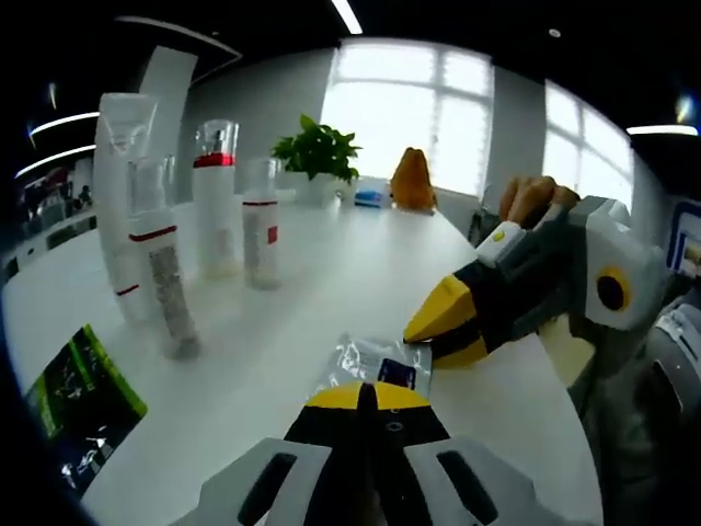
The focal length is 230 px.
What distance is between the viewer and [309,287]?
8.99 inches

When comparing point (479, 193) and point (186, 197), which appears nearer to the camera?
point (479, 193)

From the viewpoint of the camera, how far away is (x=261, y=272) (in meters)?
0.21

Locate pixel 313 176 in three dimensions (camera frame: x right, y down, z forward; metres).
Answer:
(-0.178, -0.369, 0.793)

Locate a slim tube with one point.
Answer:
(165, 279)

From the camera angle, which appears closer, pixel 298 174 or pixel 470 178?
pixel 298 174

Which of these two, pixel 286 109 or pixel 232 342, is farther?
pixel 286 109

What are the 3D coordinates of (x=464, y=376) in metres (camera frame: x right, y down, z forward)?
(0.070, 0.068, 0.136)

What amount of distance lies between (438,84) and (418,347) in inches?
99.40

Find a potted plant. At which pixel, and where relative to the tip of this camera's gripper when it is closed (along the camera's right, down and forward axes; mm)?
(318, 149), offset (-168, -546, 677)

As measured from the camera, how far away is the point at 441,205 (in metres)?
2.03

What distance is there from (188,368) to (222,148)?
20.0 centimetres

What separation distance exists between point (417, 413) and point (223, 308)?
0.554 ft

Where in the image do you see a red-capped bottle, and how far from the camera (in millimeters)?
(216,197), 187 millimeters

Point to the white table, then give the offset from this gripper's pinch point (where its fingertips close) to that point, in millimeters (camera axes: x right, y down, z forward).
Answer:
(330, 275), offset (-33, -52, 139)

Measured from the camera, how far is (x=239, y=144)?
2.16 m

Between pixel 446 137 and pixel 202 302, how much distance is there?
2334mm

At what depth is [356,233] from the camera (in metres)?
0.47

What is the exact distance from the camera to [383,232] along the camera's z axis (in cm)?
51.0

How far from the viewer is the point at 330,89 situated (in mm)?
1826

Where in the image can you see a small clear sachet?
[375, 363]

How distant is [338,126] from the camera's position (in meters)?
1.98

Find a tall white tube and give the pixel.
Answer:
(121, 209)
